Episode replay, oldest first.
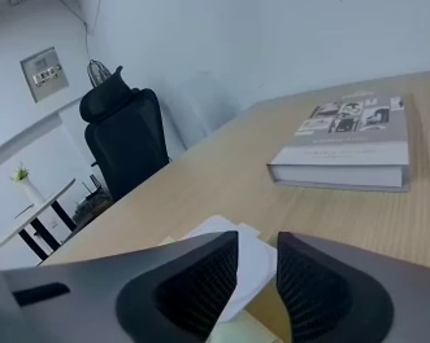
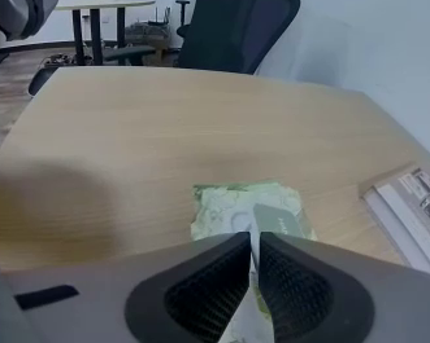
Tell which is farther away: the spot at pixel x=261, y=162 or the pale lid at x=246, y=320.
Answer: the spot at pixel x=261, y=162
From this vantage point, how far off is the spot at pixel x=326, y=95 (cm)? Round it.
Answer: 49 cm
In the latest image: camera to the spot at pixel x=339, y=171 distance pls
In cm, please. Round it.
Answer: 29 cm
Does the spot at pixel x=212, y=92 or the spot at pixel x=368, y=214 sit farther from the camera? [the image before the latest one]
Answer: the spot at pixel x=212, y=92
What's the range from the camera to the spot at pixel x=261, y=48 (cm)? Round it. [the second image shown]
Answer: 64 cm
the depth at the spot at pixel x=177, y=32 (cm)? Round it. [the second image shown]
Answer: 189 cm
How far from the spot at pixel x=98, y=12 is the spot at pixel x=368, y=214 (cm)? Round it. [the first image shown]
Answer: 252 cm
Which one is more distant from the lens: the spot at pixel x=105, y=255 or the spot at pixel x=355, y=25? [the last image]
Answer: the spot at pixel x=355, y=25
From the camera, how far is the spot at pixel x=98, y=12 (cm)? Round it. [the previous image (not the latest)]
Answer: 151 cm
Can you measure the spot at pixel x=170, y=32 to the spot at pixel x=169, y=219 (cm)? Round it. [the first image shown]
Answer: 106 cm
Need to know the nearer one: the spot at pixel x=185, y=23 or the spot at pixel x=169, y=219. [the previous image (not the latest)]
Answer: the spot at pixel x=169, y=219
